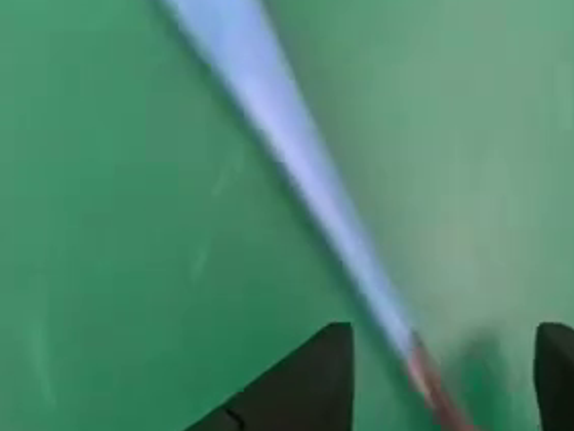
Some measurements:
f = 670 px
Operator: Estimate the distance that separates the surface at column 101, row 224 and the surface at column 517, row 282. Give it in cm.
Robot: Somewhere around 7.9 centimeters.
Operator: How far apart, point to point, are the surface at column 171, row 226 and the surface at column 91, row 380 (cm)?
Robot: Approximately 3.1 centimeters.
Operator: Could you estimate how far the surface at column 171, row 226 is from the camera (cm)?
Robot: About 12.8 centimeters from the camera.
